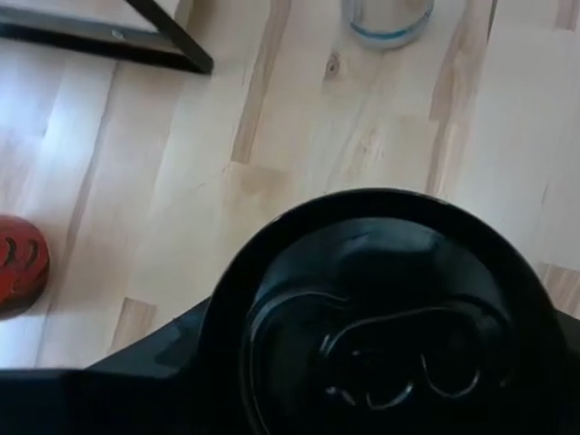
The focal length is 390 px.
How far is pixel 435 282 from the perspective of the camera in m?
0.073

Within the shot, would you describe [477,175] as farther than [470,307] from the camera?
Yes

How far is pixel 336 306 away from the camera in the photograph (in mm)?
74

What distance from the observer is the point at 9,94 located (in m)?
0.286

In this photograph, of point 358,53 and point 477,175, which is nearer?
point 477,175

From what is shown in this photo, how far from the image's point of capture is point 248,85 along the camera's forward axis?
0.243m

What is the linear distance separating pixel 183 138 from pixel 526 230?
20.6 cm

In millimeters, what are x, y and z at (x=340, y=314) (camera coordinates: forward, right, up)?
(73, 10, -18)

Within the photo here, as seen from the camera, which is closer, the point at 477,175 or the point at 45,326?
the point at 477,175

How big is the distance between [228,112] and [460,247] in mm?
196

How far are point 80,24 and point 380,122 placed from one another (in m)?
0.176

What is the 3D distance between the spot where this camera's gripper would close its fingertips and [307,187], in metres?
0.125

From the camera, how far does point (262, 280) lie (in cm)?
7.9

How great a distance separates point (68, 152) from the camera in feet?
0.885

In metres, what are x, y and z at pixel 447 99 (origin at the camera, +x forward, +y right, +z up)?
(0.212, 0.089, 0.066)

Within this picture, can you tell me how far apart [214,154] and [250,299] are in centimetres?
17.8

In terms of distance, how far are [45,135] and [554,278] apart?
322mm

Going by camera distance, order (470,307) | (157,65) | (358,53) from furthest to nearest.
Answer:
(157,65), (358,53), (470,307)

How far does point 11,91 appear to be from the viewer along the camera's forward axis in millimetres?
286

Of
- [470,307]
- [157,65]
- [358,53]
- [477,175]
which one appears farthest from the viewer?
[157,65]

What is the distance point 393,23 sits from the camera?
214mm

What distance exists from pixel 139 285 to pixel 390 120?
18.0cm

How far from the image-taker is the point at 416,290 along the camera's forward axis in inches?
2.89

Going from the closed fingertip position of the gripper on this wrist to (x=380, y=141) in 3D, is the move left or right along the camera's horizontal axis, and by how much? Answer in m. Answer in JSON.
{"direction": "right", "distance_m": 0.030}

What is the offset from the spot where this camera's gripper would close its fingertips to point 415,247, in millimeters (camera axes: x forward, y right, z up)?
(-32, 4, 14)

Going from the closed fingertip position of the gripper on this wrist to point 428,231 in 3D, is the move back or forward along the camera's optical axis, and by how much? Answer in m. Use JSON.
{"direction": "back", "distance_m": 0.031}

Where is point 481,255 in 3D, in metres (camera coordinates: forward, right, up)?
(0.073, 0.038, -0.007)
